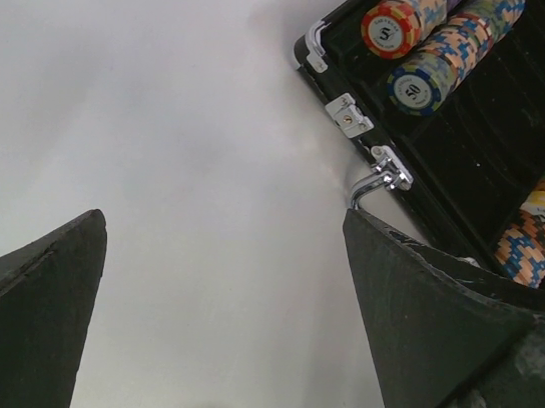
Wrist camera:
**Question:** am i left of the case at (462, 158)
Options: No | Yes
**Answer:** Yes

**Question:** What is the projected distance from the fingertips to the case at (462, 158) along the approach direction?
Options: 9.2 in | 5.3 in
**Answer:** 5.3 in

